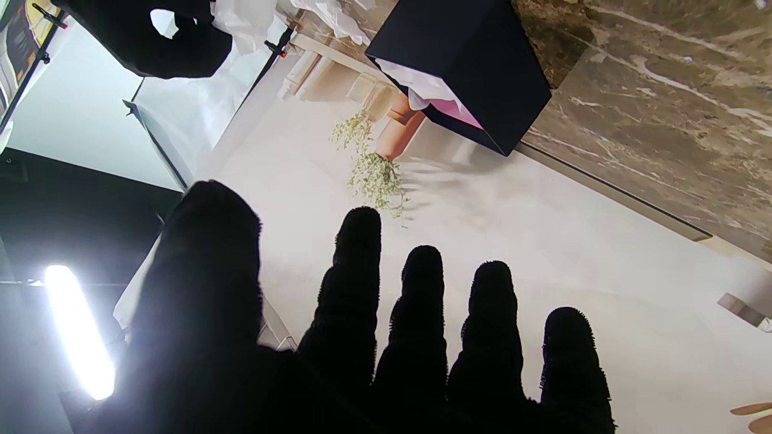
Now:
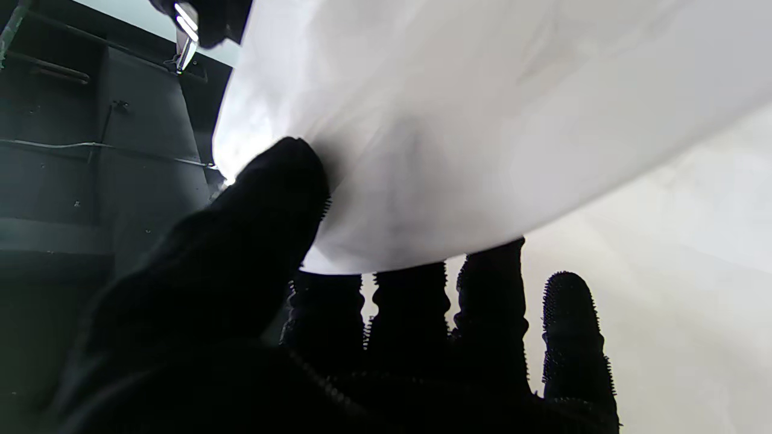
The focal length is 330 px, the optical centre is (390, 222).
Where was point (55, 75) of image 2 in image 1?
out of view
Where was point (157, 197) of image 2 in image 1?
out of view
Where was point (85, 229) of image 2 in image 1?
out of view
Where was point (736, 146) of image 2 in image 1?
[511, 195]
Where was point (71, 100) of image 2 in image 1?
out of view
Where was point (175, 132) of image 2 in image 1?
out of view
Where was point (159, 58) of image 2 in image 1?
out of view
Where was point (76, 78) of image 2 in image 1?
out of view
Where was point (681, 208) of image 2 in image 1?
[489, 246]
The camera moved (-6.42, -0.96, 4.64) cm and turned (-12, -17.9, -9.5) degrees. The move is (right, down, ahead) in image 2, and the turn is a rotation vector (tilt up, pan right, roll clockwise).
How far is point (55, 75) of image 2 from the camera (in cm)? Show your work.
Same point in image 1: out of view, so can't triangulate
Depth: about 301.0 cm
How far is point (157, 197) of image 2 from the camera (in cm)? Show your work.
Same point in image 1: out of view, so can't triangulate
Depth: about 292.3 cm
